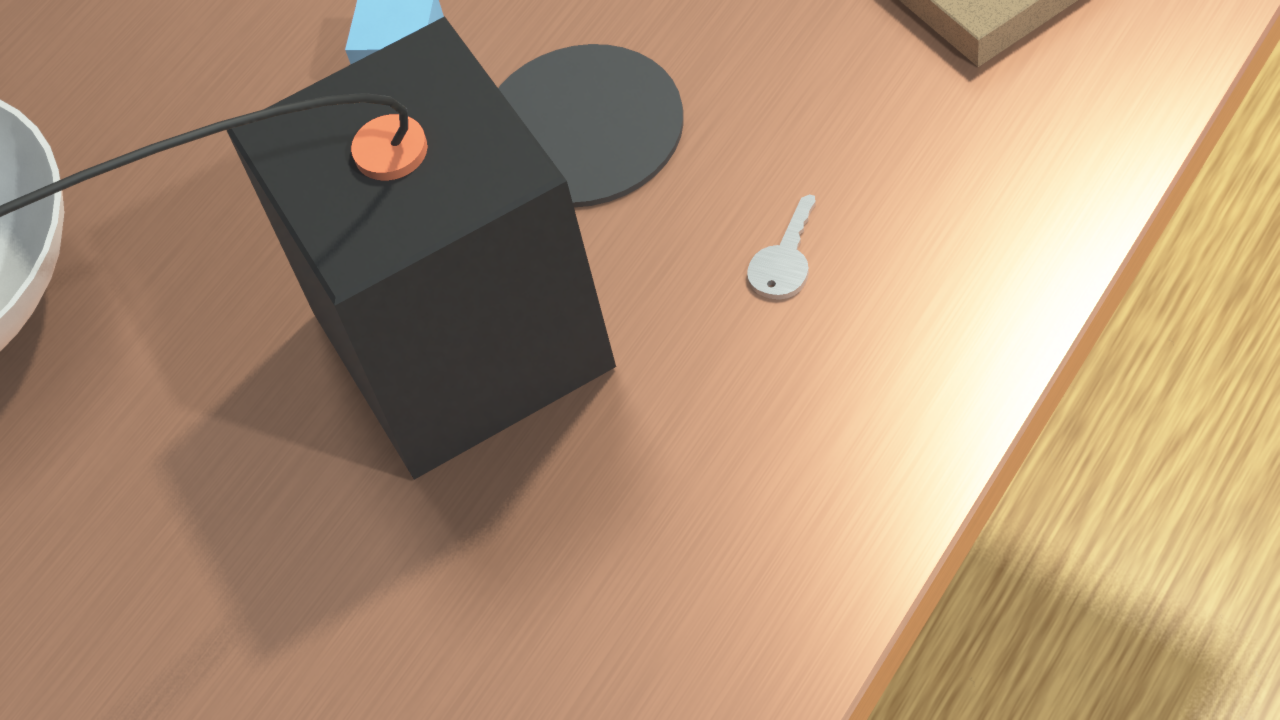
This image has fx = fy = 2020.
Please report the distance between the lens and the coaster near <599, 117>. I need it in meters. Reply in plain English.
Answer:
I'd say 0.987 m.
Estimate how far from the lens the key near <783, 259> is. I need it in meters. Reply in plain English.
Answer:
0.925 m or so.
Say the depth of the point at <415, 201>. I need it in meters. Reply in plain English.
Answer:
0.798 m.
